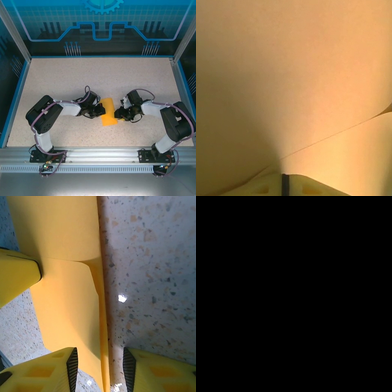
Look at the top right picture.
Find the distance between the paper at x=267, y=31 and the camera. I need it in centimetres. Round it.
7 cm
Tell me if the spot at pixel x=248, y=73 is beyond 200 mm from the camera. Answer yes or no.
No
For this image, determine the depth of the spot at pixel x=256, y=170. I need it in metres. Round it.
0.09 m
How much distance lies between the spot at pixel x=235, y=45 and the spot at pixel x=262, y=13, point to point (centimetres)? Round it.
1 cm
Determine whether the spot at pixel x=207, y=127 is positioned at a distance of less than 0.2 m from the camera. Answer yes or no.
Yes
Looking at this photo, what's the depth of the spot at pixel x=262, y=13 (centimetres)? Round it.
7 cm
